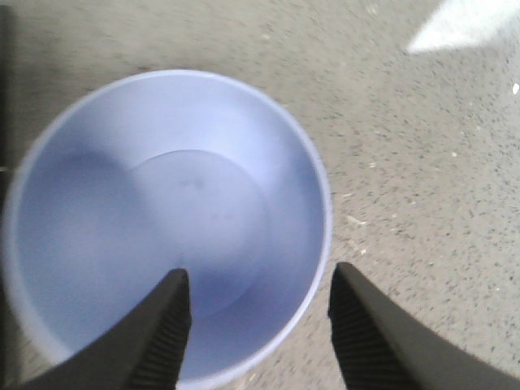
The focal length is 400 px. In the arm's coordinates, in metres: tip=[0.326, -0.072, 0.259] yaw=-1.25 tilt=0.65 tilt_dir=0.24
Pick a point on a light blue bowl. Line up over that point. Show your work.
Light blue bowl: pixel (172, 168)
Spot straight below the gripper: (254, 300)
Gap right in the image ≈ -0.050 m
Gap up in the image ≈ 0.084 m
Image right, in the arm's axes = (cos(yaw), sin(yaw)) = (cos(-1.25), sin(-1.25)) = (0.315, -0.949)
Image up, in the arm's axes = (-sin(yaw), cos(yaw)) = (0.949, 0.315)
Move = gap right · image right + gap up · image up = -0.050 · (0.315, -0.949) + 0.084 · (0.949, 0.315) = (0.064, 0.074) m
Goal = tip + move = (0.326, -0.072) + (0.064, 0.074) = (0.390, 0.002) m
Distance to move = √(0.064² + 0.074²) = 0.098 m
Lined up before the move (within 0.02 m)? 0.098 ≥ 0.02, so no
